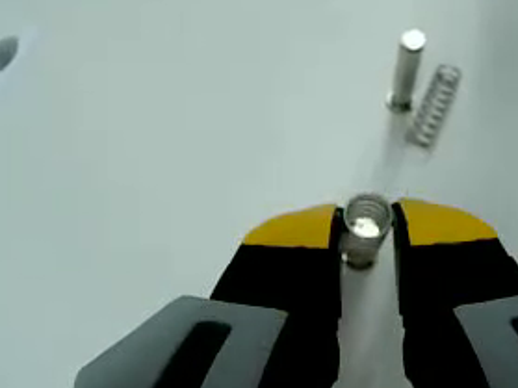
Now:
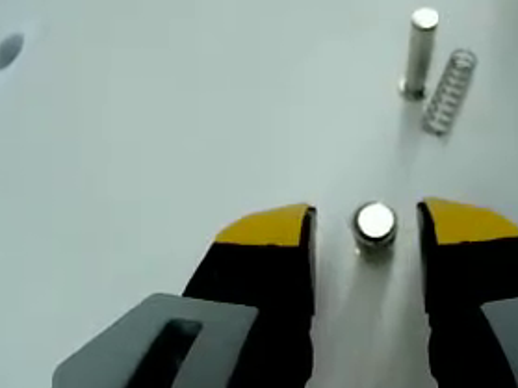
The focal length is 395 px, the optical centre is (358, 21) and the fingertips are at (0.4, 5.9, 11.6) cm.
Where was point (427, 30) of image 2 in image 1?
[415, 51]
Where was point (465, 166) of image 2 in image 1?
[448, 175]
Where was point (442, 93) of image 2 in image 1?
[428, 107]
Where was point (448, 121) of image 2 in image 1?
[433, 133]
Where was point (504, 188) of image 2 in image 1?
[484, 197]
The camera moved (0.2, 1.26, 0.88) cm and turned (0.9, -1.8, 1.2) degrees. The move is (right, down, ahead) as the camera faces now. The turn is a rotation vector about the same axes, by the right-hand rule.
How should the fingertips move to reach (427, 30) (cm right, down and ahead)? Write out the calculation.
Match in image 1: (415, 51)
Lens distortion: small
Without the rotation = (415, 51) rotated by (-0.9, 1.8, -1.2) degrees = (428, 56)
Shift in y = 56 - 30 = 26 px
Pixels from centre = 56 - 21 = 35 px
Depth = (focal length · move down - pixels from centre · move ahead) / shift = (395 · 1.26 - 35 · 0.88) / 26 = (497.7 - 30.8) / 26 = 466.9 / 26 = 18.0 cm
Right of the camera = (x - centre x) · depth / focal length = (427 - 358) · 18.0 / 395 = 3.1 cm
Down from the camera = (y - centre y) · depth / focal length = (30 - 21) · 18.0 / 395 = 0.4 cm
From the fingertips = (right, down, depth) - fingertips = (3.1, 0.4, 18.0) - (0.4, 5.9, 11.6) = (2.7, -5.5, 6.4) cm
Is that point where the fingertips would close? no
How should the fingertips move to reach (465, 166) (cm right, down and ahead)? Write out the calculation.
Match in image 1: (448, 175)
Lens distortion: too large to triangulate
Depth by eye ≈ 18.6 cm
Right of the camera ≈ 5.4 cm
Down from the camera ≈ 7.4 cm
From the fingertips = (right, down, depth) - fingertips = (5.4, 7.4, 18.6) - (0.4, 5.9, 11.6) = (5.0, 1.5, 7.0) cm
Is that point where the fingertips would close? no
